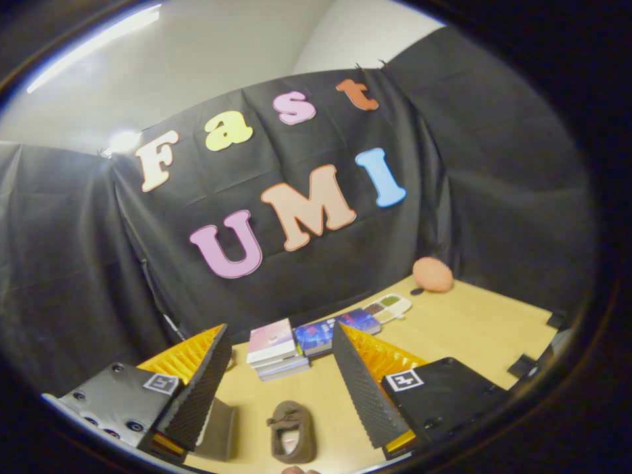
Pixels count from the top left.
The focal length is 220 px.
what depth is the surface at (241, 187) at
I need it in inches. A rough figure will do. Roughly 35 in
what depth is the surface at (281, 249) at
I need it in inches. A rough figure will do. Roughly 37 in
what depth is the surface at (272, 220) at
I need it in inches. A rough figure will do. Roughly 37 in
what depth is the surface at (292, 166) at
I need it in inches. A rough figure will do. Roughly 36 in
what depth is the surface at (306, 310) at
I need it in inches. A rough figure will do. Roughly 39 in
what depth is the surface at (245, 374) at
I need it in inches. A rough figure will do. Roughly 22 in
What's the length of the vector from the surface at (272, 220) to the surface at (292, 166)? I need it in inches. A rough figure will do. Roughly 12 in
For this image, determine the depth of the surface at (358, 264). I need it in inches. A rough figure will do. Roughly 39 in
